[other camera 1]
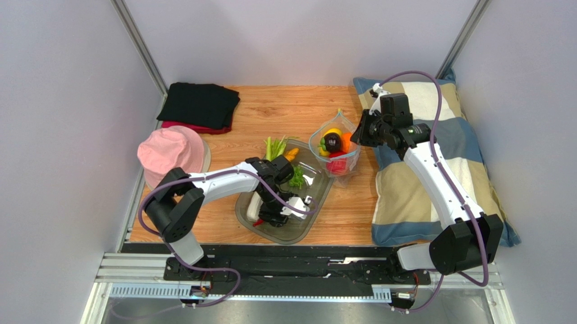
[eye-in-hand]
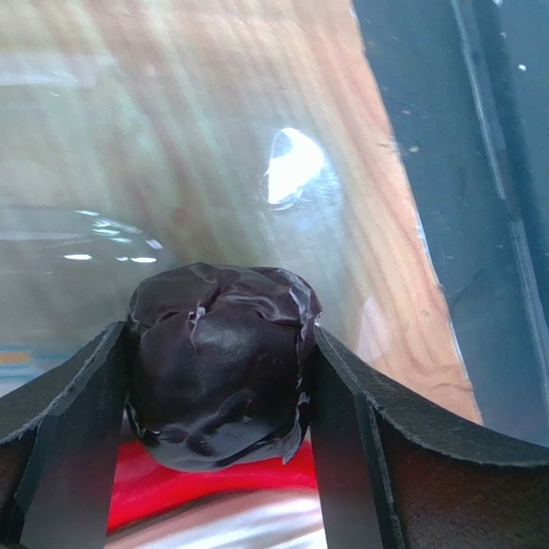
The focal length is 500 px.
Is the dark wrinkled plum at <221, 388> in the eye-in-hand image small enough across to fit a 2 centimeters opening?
no

